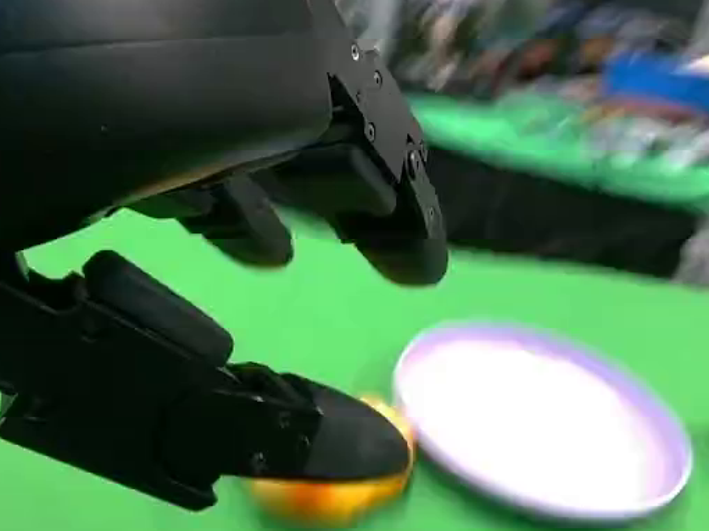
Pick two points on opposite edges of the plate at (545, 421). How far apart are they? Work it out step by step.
Real span ≈ 19.3 cm
Edge pixels: (395, 367), (687, 481)
Apparent span = √((687 − 395)² + (481 − 367)²) = 313 px
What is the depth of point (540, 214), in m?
1.01
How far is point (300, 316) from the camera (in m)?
0.51
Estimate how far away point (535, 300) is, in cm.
59.8
